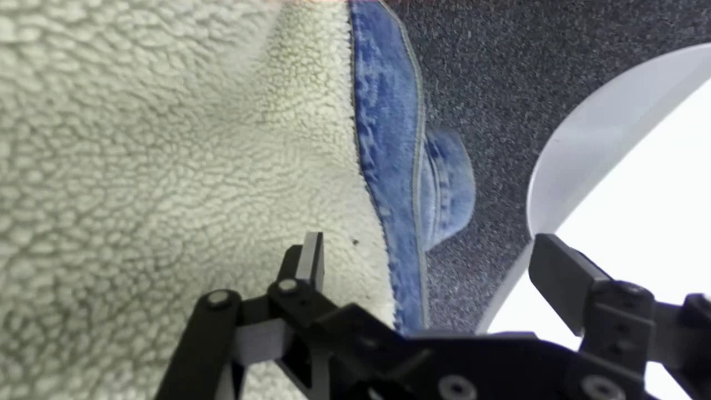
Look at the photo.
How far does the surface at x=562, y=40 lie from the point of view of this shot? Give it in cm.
approx. 86 cm
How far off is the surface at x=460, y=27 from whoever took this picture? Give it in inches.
approx. 35 in
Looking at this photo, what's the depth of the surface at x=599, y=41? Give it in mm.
approx. 848 mm
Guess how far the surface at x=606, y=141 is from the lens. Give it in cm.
approx. 92 cm
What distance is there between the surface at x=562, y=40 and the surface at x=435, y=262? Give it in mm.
approx. 664 mm
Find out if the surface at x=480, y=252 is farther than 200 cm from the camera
no
